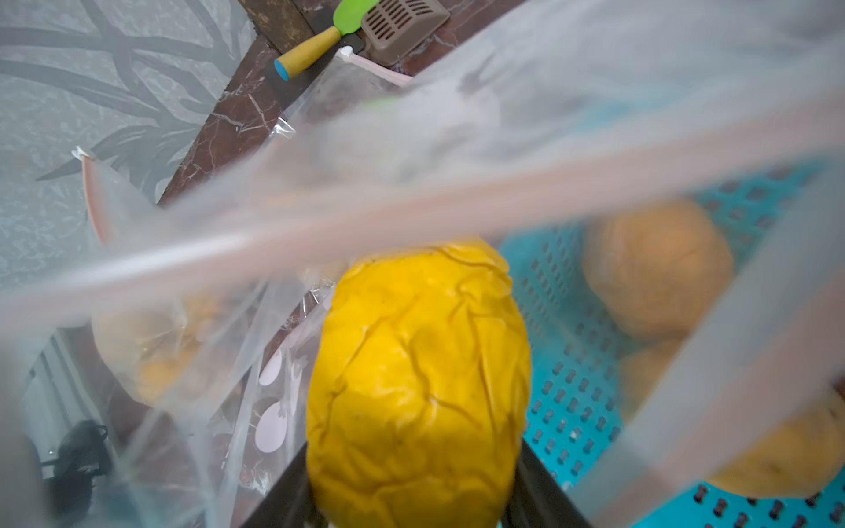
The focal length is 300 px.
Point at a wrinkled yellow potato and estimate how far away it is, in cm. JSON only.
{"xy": [419, 380], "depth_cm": 6.3}
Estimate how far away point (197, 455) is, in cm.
31.8
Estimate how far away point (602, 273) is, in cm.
16.7
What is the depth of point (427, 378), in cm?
6.4
